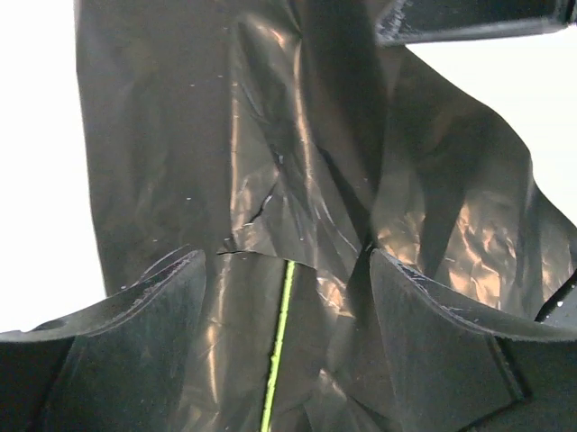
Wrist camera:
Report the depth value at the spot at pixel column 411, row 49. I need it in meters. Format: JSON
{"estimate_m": 0.323}

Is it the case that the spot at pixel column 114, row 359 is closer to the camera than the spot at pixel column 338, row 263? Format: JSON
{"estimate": true}

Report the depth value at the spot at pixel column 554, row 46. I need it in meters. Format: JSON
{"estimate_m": 0.335}

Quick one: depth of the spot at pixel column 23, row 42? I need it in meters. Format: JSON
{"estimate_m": 0.308}

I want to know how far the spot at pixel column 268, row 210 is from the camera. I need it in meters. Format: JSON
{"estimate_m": 0.297}

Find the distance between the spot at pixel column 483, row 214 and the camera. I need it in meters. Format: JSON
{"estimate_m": 0.307}

